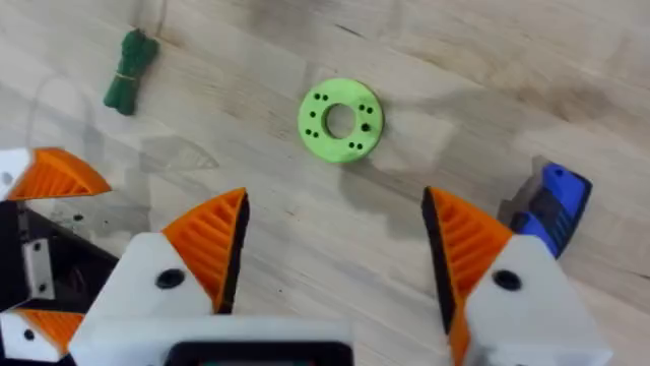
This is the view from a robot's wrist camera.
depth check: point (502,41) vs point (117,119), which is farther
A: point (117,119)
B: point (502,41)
A: point (117,119)

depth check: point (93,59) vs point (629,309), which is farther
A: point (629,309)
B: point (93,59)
B: point (93,59)

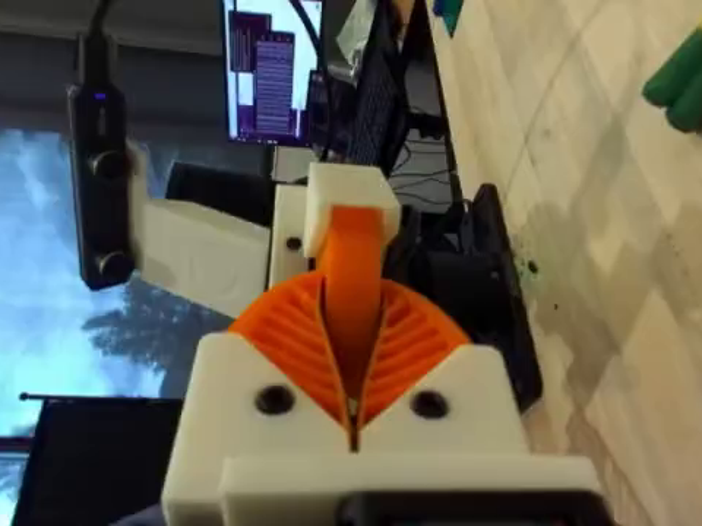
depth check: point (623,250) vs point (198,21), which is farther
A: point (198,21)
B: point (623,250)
A: point (198,21)

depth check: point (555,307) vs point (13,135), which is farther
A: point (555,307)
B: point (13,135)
B: point (13,135)

